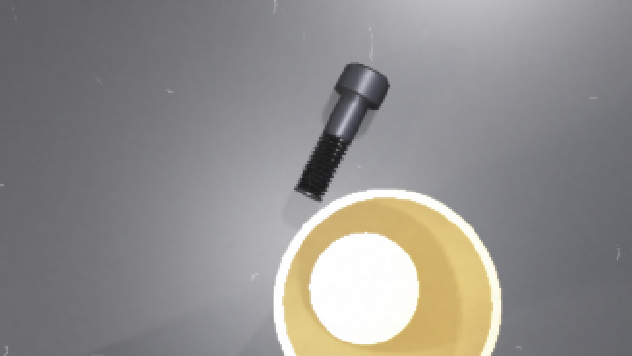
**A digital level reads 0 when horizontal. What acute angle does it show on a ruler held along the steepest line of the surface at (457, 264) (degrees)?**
81

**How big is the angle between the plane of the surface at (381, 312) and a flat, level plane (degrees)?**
0

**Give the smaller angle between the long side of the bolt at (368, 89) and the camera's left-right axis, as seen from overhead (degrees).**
63

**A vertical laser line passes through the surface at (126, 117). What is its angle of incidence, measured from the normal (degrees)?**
0

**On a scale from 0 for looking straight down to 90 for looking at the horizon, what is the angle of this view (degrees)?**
6

